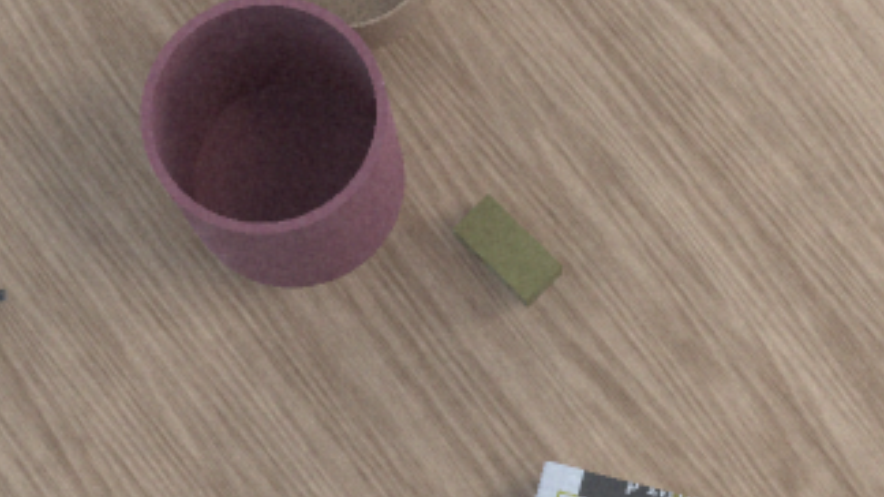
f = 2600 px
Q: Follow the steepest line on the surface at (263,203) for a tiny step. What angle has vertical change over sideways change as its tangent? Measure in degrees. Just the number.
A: 0
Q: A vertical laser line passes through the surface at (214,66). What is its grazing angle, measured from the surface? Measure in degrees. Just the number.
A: 0
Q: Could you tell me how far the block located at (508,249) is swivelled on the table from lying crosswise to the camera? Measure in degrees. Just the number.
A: 45
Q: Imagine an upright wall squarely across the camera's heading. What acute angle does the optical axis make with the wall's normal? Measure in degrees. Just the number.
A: 77
